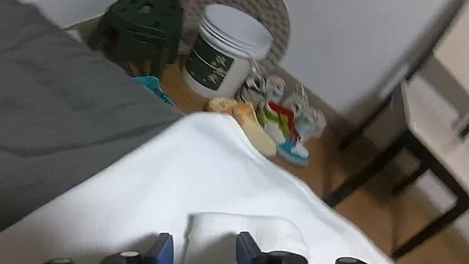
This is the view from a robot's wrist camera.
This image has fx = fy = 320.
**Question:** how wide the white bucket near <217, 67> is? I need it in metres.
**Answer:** 0.200

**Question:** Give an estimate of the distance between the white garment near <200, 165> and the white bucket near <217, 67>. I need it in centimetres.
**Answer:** 84.0

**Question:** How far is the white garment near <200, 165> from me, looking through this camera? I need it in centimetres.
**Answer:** 21.6

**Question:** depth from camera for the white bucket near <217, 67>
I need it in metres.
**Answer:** 0.992

